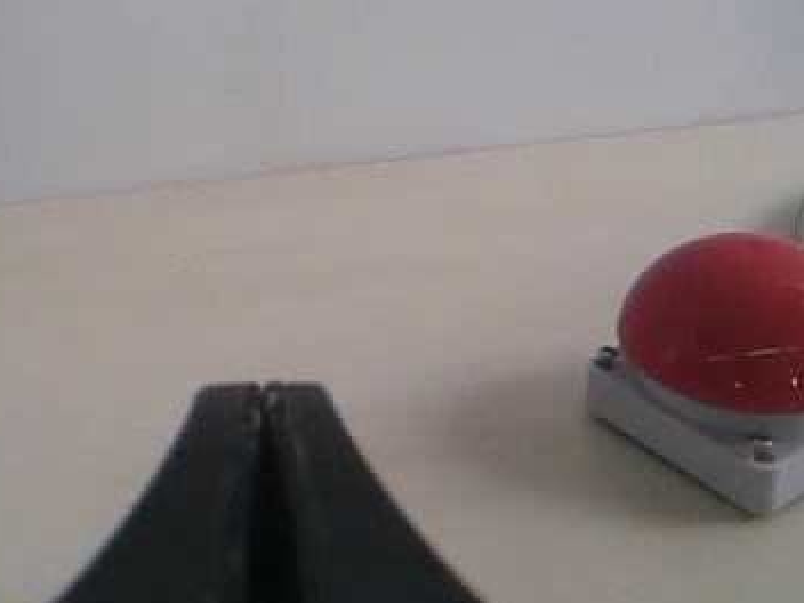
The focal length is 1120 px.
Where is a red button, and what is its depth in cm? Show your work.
Position in the image: (741, 320)
Opposite edges: (750, 234), (750, 412)
Apparent span = 412 - 234 = 178 px
Actual span ~ 6.8 cm
Distance from the camera = focal length * actual span / apparent span = 1120 * 6.8 / 178 = 42.8 cm
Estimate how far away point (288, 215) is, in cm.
66.2
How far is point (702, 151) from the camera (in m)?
0.67
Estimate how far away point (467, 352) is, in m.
0.51
